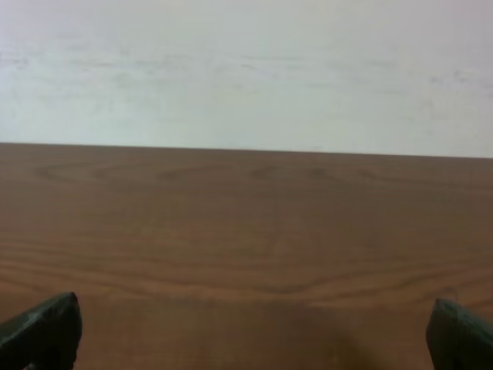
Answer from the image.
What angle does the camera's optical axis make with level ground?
29°
